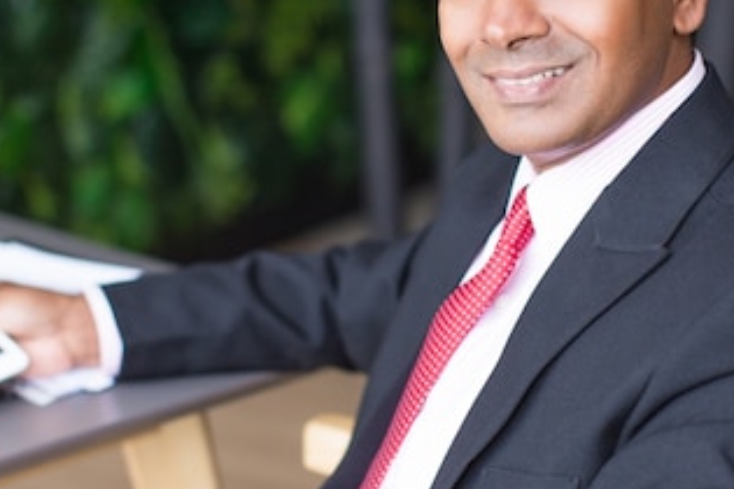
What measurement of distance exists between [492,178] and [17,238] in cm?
65

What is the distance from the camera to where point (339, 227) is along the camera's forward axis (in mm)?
5150

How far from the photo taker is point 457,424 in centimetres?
152

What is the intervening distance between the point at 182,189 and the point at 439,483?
3.28m

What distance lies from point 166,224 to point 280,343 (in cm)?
278

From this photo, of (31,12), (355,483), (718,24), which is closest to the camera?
(355,483)

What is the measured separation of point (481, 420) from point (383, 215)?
8.34 ft

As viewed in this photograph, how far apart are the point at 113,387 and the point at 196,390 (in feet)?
0.26

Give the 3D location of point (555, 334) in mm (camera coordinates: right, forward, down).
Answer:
(137, 1403, 65)

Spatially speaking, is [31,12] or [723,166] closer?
[723,166]

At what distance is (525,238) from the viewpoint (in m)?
1.53

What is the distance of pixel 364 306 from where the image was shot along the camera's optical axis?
6.22 ft

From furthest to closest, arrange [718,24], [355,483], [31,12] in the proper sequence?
[31,12] → [718,24] → [355,483]

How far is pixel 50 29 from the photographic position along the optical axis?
4.18 m

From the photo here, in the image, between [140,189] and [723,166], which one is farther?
[140,189]

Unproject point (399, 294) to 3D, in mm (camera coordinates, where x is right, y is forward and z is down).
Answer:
(32, 1888, 49)

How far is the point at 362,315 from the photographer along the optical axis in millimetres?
1899

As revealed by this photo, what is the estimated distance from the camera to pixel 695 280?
4.46ft

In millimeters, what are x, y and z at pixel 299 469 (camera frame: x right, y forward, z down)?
(-127, 3632, 422)

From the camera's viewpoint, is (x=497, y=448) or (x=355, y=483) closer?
(x=497, y=448)

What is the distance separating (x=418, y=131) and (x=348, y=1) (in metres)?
0.49

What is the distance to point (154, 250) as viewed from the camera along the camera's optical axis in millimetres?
4610

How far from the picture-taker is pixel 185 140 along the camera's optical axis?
4.64 m
